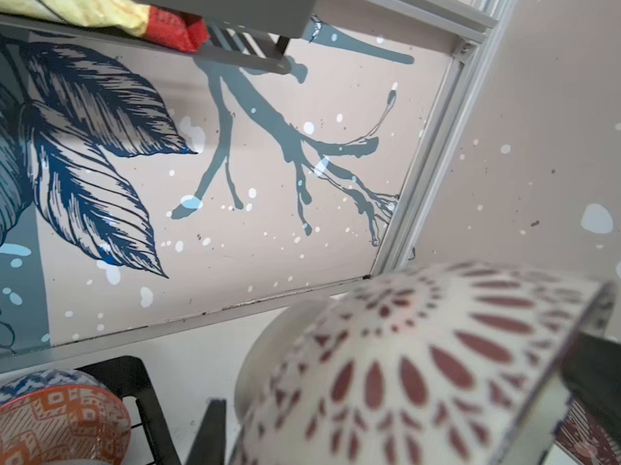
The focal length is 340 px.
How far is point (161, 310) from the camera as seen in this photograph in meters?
0.45

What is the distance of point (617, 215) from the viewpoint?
0.47 meters

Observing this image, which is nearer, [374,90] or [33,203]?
[33,203]

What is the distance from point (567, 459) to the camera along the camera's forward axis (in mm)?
465

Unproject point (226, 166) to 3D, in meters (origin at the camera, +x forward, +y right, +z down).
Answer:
(0.427, -0.109, -0.079)

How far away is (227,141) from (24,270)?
0.26 metres

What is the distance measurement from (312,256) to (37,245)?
40.3cm

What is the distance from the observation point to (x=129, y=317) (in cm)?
42.6

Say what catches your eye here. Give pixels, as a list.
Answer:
- white lattice bowl (398, 396)

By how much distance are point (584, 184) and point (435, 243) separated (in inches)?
8.43

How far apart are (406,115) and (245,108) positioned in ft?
0.92

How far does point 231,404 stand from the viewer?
37.4 centimetres

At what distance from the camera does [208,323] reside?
473 mm

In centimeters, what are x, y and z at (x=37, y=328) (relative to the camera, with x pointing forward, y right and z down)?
(35.5, -31.7, 10.5)

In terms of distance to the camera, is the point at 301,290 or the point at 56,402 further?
the point at 301,290

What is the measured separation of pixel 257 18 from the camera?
20.5 centimetres

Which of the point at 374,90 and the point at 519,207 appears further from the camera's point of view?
the point at 519,207

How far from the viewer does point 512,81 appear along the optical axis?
1.768 feet
